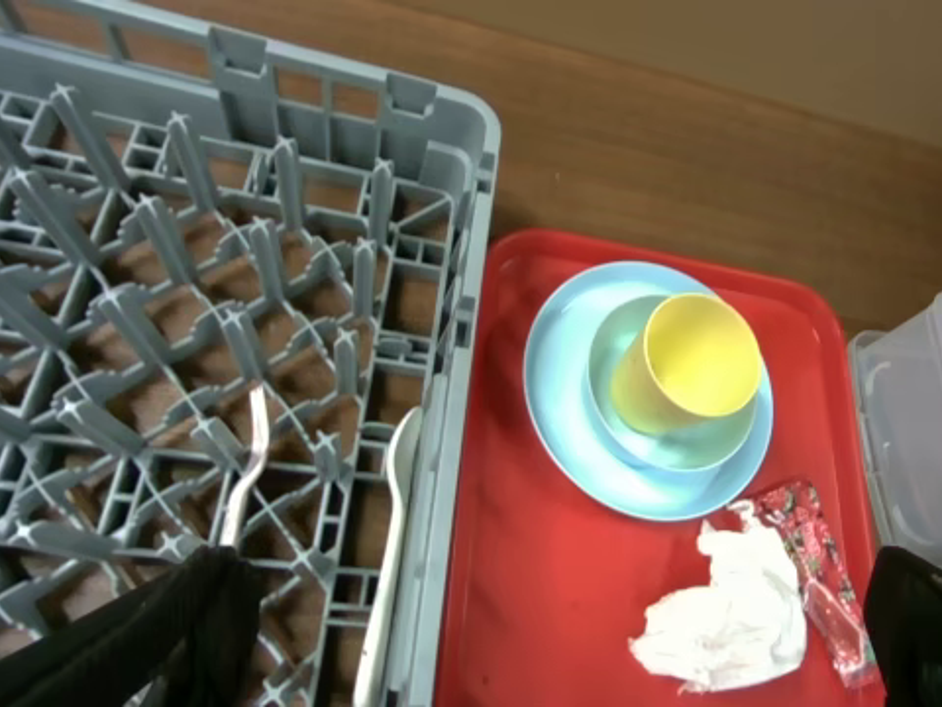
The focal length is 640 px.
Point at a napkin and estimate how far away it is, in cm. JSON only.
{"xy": [721, 641], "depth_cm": 36.8}
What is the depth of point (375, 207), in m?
0.398
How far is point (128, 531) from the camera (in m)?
0.322
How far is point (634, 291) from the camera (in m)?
0.468
